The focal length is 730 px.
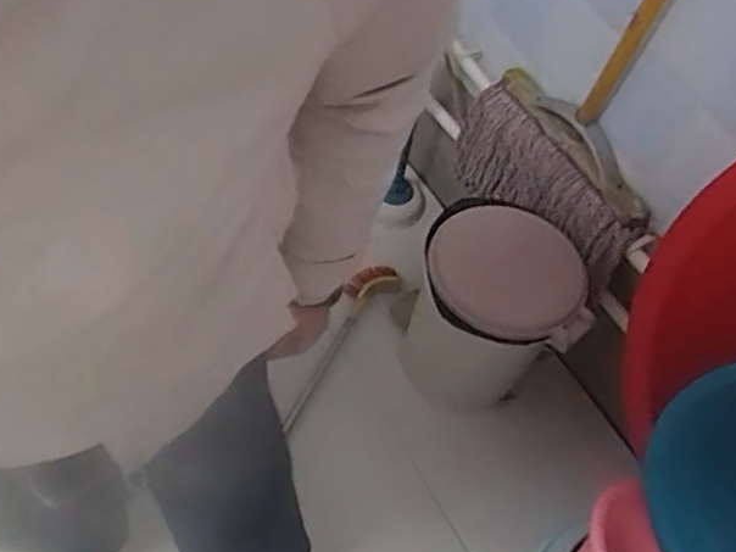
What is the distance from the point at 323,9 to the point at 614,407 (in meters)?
1.269

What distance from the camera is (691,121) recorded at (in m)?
1.098

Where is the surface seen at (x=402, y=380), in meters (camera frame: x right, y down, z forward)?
(0.061, 0.205, 1.416)

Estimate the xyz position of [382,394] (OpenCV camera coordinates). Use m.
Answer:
(0.022, 0.229, 1.401)

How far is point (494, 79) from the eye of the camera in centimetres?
136.3

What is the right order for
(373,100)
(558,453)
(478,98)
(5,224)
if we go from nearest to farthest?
(5,224) < (373,100) < (558,453) < (478,98)

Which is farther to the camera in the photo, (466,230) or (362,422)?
(362,422)

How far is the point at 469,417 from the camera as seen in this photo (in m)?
1.367

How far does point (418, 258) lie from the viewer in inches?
58.36

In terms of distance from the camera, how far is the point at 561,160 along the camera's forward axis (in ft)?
4.136

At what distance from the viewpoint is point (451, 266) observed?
1181mm

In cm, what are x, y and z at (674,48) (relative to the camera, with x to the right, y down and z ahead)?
(41.3, -30.7, 110.2)

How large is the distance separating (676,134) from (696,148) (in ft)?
0.121

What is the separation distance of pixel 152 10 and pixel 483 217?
111.6cm

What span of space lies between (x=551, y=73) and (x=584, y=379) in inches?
21.23

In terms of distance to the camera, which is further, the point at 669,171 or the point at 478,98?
the point at 478,98

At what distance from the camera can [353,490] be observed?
1.291m

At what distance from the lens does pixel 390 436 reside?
4.446 ft

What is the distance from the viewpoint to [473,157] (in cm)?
142.2

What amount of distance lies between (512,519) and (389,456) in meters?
0.238

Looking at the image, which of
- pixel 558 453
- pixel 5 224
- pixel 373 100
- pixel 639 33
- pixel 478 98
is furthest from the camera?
pixel 478 98

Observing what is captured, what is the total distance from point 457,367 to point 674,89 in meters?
0.582

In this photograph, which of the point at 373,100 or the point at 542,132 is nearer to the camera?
the point at 373,100
